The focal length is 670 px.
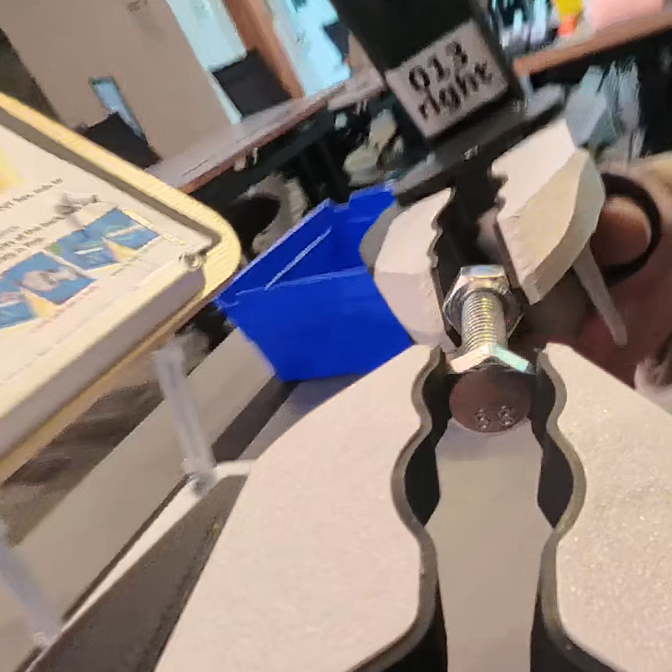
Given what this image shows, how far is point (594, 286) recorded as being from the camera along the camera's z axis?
17.5 cm

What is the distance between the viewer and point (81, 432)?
310.4 cm

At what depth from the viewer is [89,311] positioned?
0.41 metres

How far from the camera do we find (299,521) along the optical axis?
0.09 meters

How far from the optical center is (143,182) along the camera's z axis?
1.690 ft

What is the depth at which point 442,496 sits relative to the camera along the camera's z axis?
419mm

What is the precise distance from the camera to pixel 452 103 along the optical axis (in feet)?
0.89

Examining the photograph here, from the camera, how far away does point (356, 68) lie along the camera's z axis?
12.847ft
